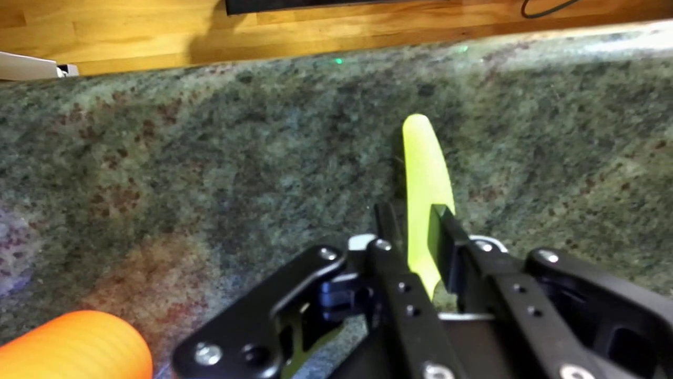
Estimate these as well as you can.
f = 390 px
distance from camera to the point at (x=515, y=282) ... 100 mm
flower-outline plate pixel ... Not in this picture
